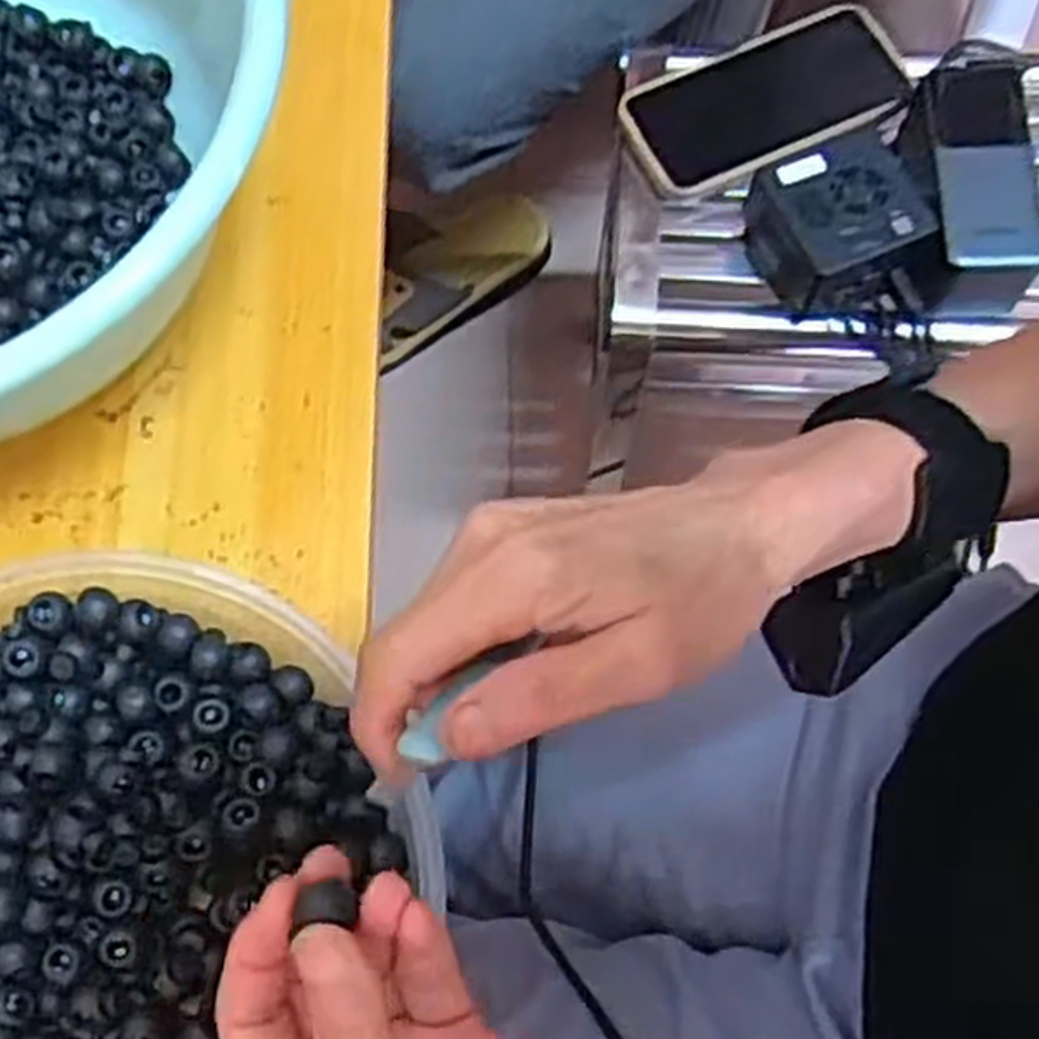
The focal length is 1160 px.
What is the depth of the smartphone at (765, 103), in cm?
70.1
